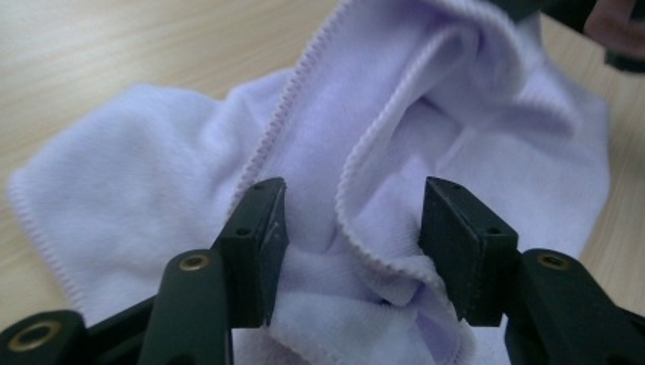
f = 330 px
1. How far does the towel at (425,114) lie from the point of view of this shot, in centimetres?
18.6cm.
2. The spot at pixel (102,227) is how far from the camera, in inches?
4.8in.
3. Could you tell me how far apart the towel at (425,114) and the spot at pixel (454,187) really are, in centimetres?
10.2cm.
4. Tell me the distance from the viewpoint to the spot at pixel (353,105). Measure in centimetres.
10.9cm.
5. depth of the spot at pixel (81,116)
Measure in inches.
7.0in.
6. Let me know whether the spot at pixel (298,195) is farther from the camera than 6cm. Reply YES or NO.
YES.
